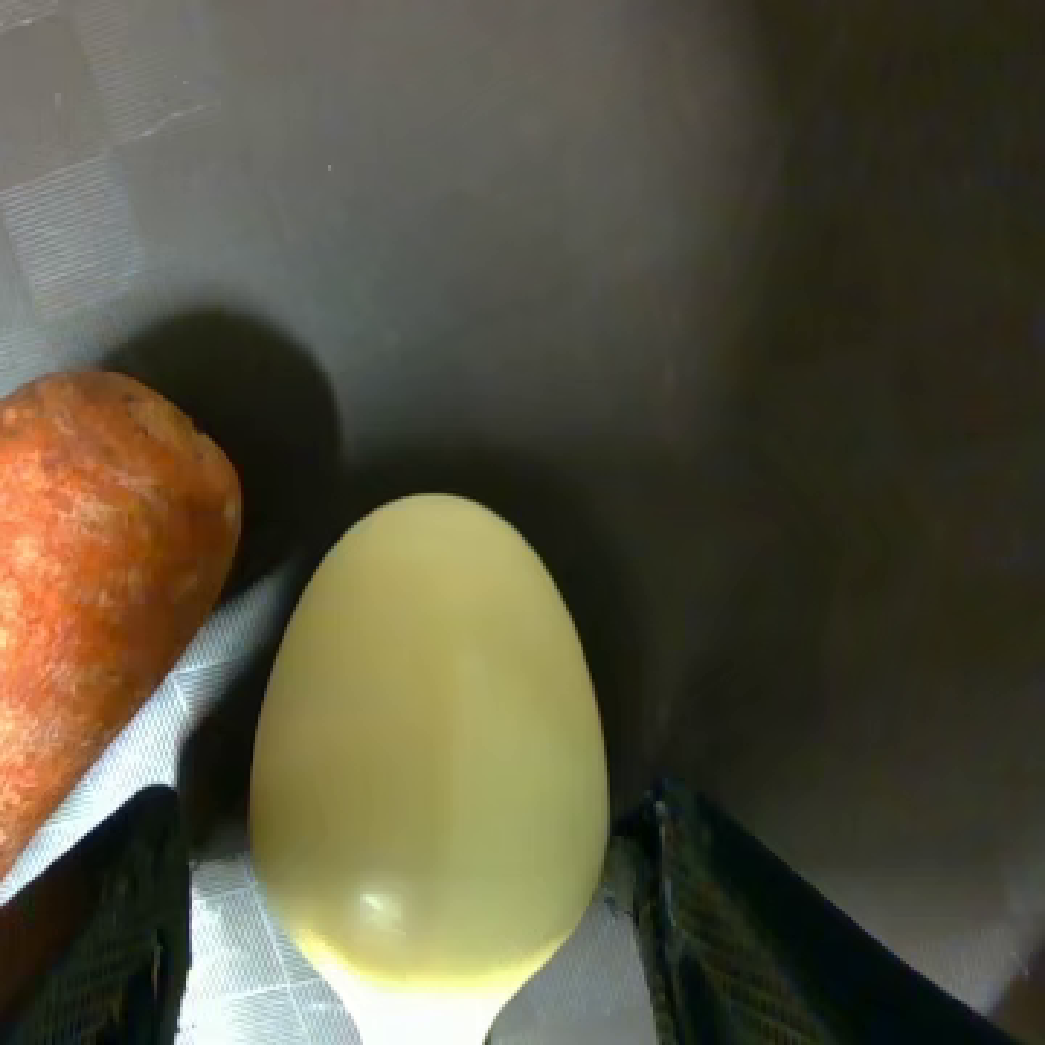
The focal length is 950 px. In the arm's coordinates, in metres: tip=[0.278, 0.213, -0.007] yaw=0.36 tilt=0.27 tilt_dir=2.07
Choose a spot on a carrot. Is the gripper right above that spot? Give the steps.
Carrot: pixel (30, 593)
Going straight down, the gripper lands at: (395, 864)
Gap right in the image ≈ -0.025 m
Gap up in the image ≈ 0.033 m
Image right, in the arm's axes = (cos(yaw), sin(yaw)) = (cos(0.36), sin(0.36)) = (0.936, 0.352)
Image up, in the arm's axes = (-sin(yaw), cos(yaw)) = (-0.352, 0.936)
Move = gap right * image right + gap up * image up = -0.025 * (0.936, 0.352) + 0.033 * (-0.352, 0.936) = (-0.035, 0.022) m
Goal = tip + move = (0.278, 0.213) + (-0.035, 0.022) = (0.243, 0.235) m
Distance to move = sqrt((-0.035)^2 + 0.022^2) = 0.041 m
Lined up (within 0.02 m)? 0.041 >= 0.02, so no
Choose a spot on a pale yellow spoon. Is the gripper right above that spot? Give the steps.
Pale yellow spoon: pixel (428, 759)
Going straight down, the gripper lands at: (395, 864)
Gap right in the image ≈ 0.003 m
Gap up in the image ≈ 0.015 m
Image right, in the arm's axes = (cos(yaw), sin(yaw)) = (cos(0.36), sin(0.36)) = (0.936, 0.352)
Image up, in the arm's axes = (-sin(yaw), cos(yaw)) = (-0.352, 0.936)
Move = gap right * image right + gap up * image up = 0.003 * (0.936, 0.352) + 0.015 * (-0.352, 0.936) = (-0.002, 0.015) m
Goal = tip + move = (0.278, 0.213) + (-0.002, 0.015) = (0.276, 0.228) m
Distance to move = sqrt((-0.002)^2 + 0.015^2) = 0.015 m
Lined up (within 0.02 m)? 0.015 < 0.02, so yes
